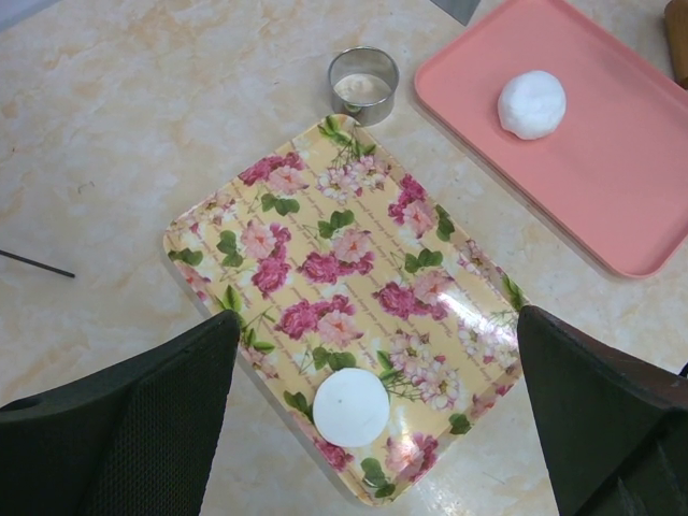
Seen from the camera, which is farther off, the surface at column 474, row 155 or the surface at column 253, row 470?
surface at column 474, row 155
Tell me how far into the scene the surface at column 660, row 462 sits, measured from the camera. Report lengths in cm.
6.9
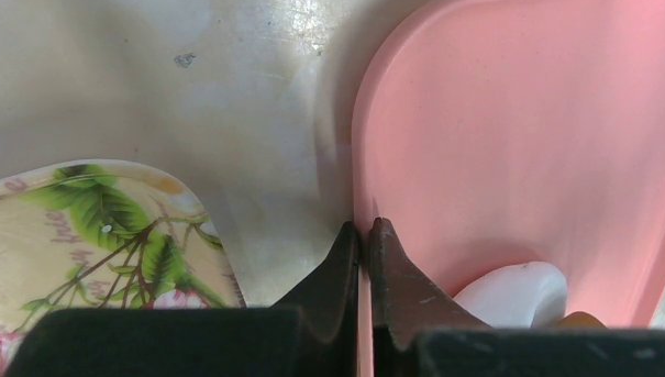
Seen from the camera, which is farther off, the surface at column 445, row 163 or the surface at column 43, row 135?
surface at column 445, row 163
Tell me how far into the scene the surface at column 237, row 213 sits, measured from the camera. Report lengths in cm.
13.0
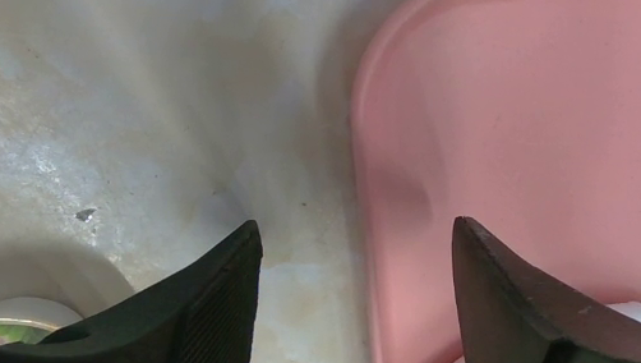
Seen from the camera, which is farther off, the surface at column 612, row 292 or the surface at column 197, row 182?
surface at column 612, row 292
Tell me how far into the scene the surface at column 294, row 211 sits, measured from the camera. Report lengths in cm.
15.6
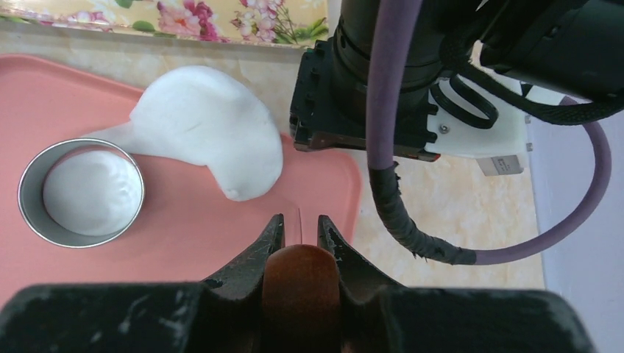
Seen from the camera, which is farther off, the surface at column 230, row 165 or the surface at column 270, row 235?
surface at column 230, row 165
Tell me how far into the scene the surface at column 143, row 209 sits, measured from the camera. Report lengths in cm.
24.8
